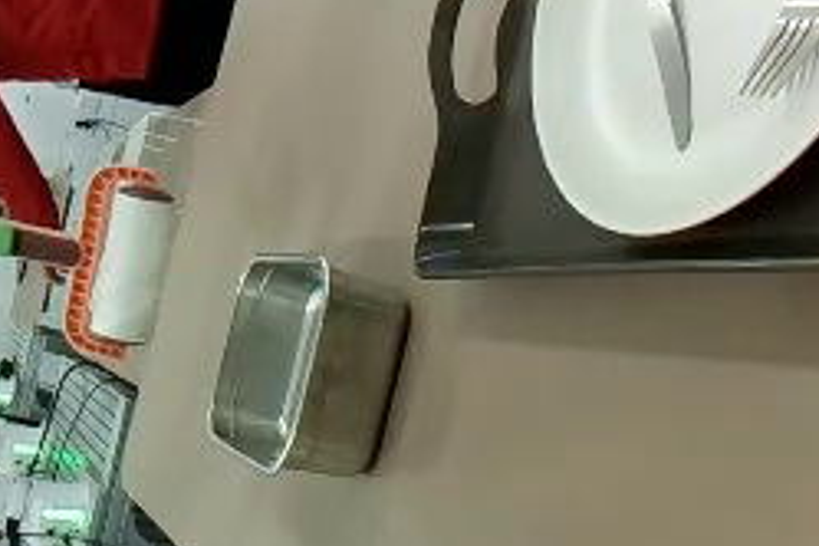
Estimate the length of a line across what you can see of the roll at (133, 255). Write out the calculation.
Physical size ≈ 10.7 cm
Opposite edges: (115, 336), (150, 186)
Size in pixels = √((150 − 115)² + (336 − 186)²) = 154 px
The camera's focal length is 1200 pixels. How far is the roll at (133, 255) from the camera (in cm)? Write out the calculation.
Distance = focal length × physical size ÷ size in pixels = 1200 × 10.7 ÷ 154 = 83.4 cm
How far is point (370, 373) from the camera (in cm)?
65.9
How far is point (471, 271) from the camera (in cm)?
57.3
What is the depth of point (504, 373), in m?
0.559
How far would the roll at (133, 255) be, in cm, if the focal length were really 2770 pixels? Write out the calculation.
Distance = focal length × physical size ÷ size in pixels = 2770 × 10.7 ÷ 154 = 192.5 cm
